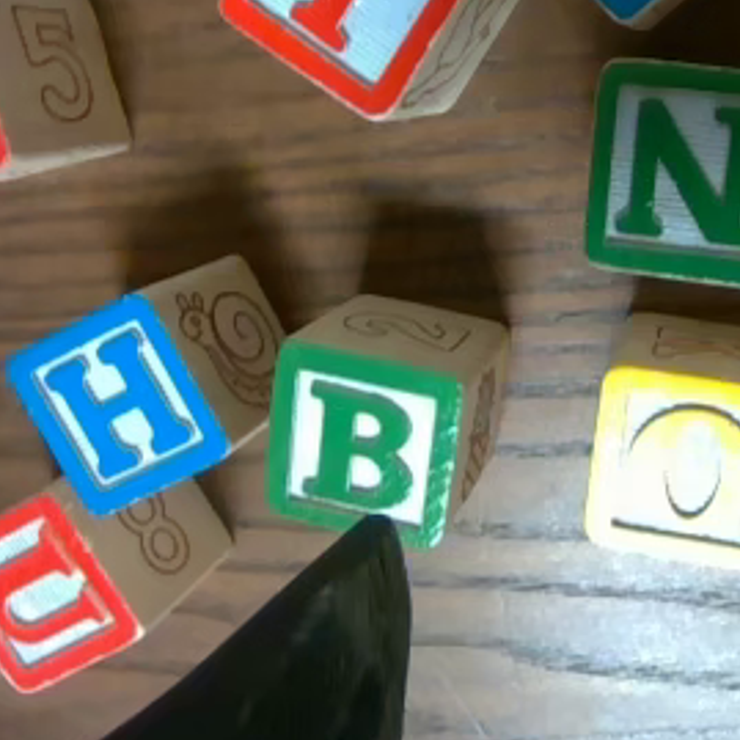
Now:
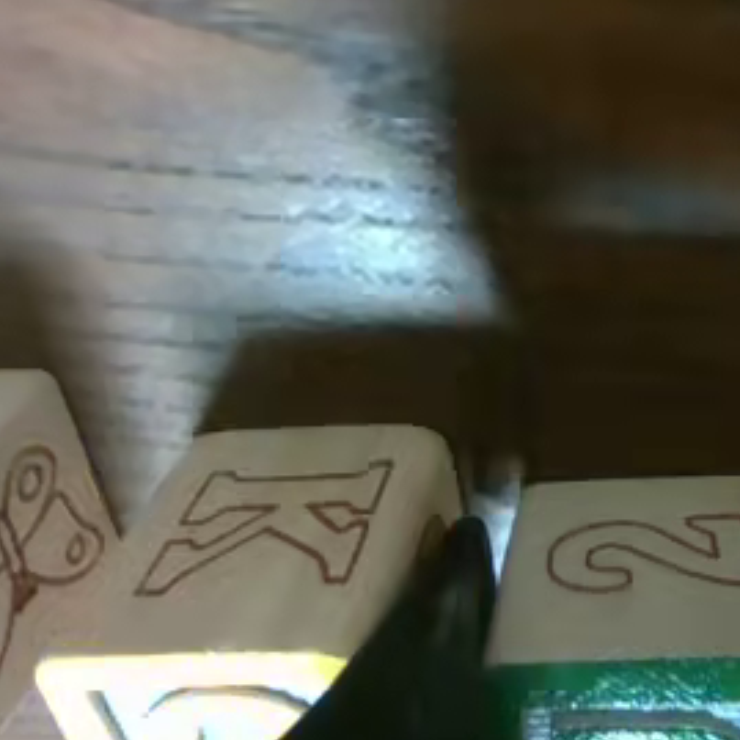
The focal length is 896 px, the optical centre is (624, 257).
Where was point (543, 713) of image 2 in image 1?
moved
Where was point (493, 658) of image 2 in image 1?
on the gripper
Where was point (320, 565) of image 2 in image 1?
moved
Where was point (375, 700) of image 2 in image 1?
on the gripper
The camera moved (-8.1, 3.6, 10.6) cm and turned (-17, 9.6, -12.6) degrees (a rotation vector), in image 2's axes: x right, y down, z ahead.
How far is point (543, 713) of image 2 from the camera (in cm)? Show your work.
Match in image 1: it moved, so can't triangulate
Estimated depth ≈ 7.4 cm
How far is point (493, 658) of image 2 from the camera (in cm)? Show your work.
Match in image 1: it moves with the camera, so can't triangulate
Estimated depth ≈ 7.4 cm
